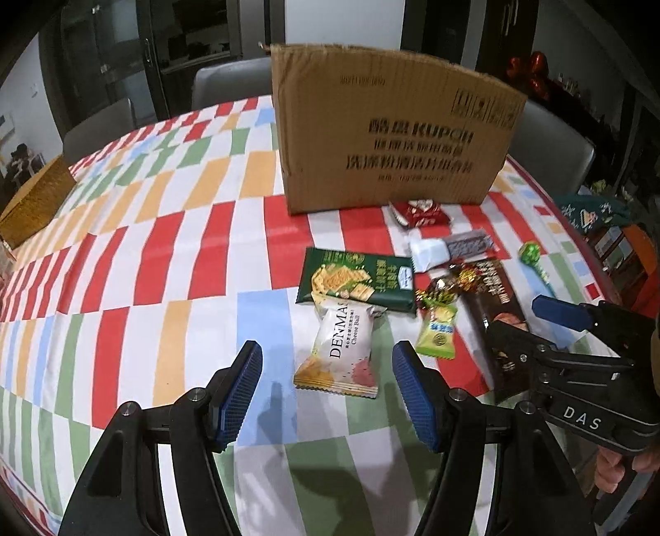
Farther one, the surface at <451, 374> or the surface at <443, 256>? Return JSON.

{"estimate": "surface at <443, 256>"}

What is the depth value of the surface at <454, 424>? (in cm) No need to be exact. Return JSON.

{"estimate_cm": 6}

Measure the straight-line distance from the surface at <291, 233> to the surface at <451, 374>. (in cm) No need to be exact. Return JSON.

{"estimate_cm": 17}

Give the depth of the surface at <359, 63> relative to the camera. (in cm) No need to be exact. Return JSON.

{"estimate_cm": 12}

